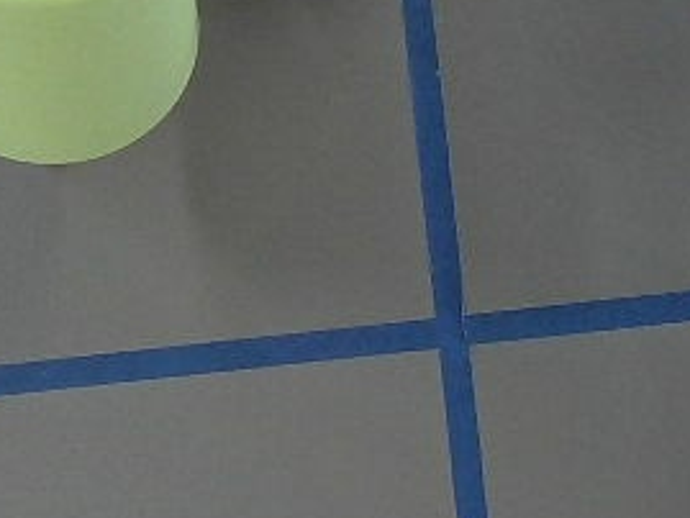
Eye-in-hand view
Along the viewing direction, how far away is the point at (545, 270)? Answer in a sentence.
The depth at the point at (545, 270) is 0.382 meters.
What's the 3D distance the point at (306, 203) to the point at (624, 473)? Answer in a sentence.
A string stretched from the point at (306, 203) to the point at (624, 473) would measure 0.134 meters.
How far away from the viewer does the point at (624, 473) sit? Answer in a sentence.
The camera is separated from the point at (624, 473) by 0.377 meters.
